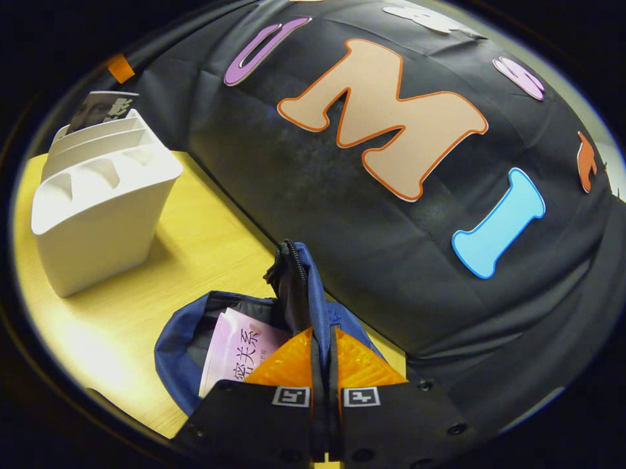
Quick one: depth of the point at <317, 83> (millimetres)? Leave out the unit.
331
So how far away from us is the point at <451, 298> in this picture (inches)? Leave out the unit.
17.8
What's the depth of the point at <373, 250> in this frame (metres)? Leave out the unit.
0.486
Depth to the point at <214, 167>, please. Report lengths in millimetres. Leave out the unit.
577
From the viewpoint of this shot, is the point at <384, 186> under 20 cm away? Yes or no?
no
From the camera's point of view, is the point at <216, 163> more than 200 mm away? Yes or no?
yes
